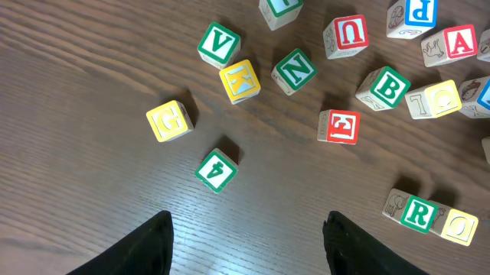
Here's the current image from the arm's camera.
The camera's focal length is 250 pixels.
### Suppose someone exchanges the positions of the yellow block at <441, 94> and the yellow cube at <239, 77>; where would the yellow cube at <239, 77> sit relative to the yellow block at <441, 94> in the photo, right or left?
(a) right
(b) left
a

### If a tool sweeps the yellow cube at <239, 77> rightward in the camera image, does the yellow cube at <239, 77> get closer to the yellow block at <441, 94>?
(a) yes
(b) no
a

